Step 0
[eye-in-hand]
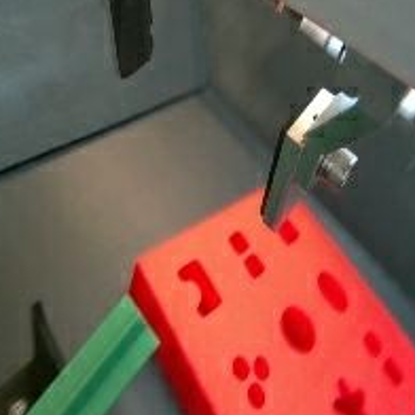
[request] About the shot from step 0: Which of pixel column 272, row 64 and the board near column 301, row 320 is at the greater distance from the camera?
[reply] pixel column 272, row 64
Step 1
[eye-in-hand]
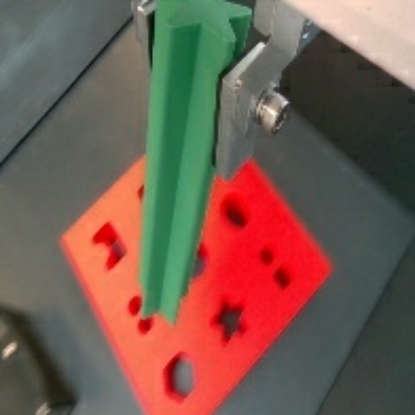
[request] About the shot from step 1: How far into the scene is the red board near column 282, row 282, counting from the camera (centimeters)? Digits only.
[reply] 40.3
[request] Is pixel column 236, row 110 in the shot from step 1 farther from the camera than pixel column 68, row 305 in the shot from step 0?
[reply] No
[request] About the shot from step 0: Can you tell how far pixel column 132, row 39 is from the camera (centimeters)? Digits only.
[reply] 15.1
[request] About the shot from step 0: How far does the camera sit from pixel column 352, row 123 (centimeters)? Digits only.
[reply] 8.6
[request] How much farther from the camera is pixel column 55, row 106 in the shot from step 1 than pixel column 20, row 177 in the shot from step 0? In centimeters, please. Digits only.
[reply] 14.8
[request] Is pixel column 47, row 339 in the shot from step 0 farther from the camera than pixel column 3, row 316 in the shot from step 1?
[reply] No
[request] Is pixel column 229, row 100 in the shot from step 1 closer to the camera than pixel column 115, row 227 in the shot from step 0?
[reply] Yes
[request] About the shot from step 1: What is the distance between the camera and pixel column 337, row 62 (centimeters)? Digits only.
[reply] 40.6
